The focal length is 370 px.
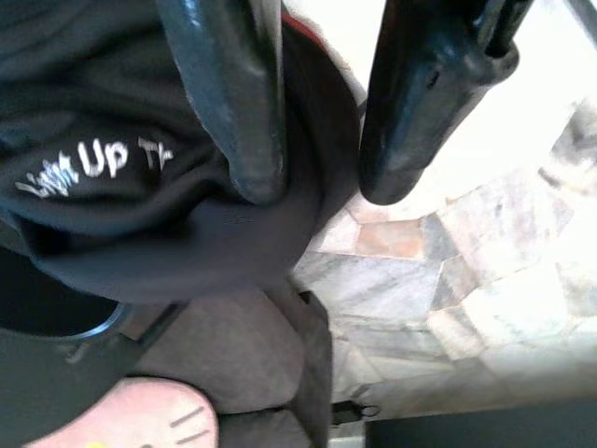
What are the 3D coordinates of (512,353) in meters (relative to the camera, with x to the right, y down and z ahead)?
(0.680, 0.402, 1.186)

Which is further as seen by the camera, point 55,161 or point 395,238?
point 395,238

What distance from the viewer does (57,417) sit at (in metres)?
0.393

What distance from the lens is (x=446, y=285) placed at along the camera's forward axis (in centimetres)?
104.3

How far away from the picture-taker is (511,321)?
1.097 m

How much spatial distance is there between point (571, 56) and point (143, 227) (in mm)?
821

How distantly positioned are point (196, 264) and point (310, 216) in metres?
0.036

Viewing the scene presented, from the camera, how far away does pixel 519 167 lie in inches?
31.78

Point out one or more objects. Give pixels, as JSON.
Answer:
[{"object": "dark black fabric garment", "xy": [140, 188]}]

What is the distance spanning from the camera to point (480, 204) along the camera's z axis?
2.876 ft

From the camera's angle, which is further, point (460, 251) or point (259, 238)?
point (460, 251)

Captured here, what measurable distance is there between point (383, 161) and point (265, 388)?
79.8cm

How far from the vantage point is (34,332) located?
0.277 metres

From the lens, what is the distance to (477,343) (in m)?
1.178

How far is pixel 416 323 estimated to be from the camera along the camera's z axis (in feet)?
3.806

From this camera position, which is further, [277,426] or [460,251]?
[460,251]

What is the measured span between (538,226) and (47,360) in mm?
988

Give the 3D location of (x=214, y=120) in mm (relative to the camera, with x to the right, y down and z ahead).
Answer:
(-15, -19, 65)
